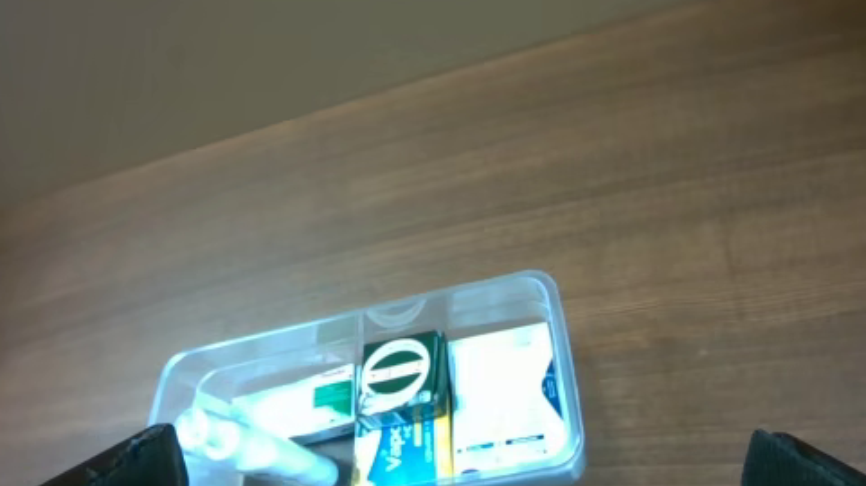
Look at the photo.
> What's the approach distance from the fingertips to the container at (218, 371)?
12.4 inches along the approach axis.
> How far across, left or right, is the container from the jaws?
8.5 inches left to line up with the container.
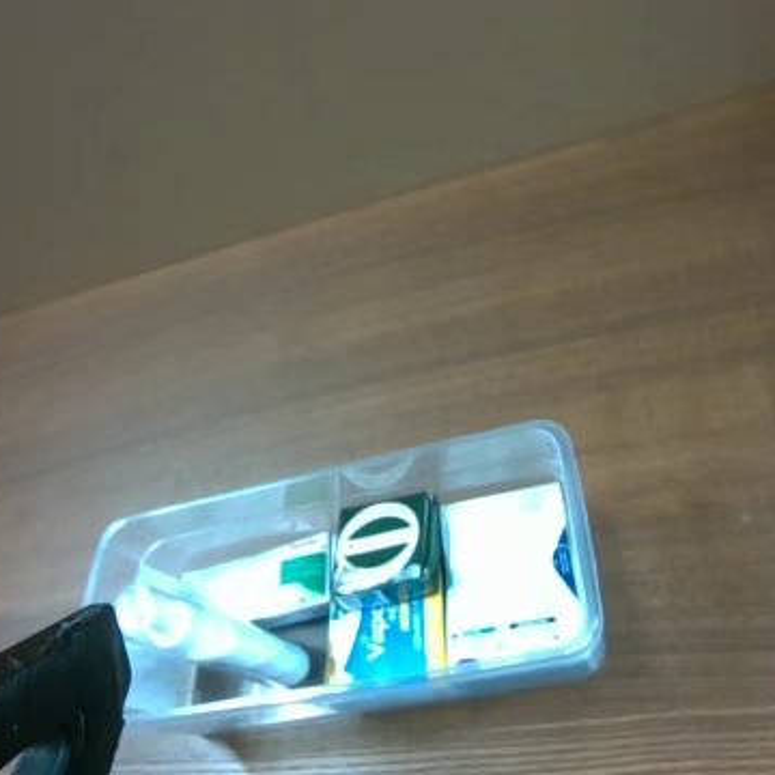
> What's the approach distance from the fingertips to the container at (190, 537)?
12.6 inches along the approach axis.
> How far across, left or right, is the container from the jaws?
7.9 inches left to line up with the container.
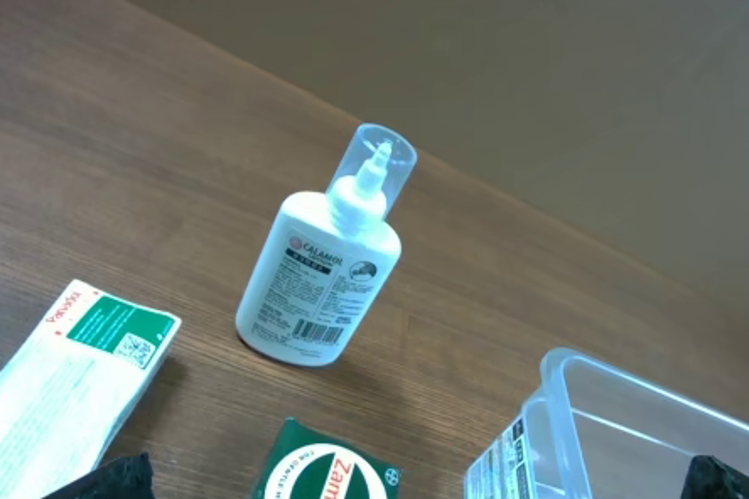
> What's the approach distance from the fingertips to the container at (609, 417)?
6.2 inches along the approach axis.
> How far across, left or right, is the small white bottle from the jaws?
1.7 inches left to line up with the small white bottle.
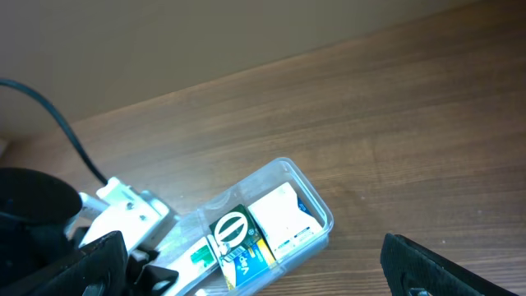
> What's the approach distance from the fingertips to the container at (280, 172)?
11.6 inches along the approach axis.
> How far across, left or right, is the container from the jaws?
1.2 inches right to line up with the container.
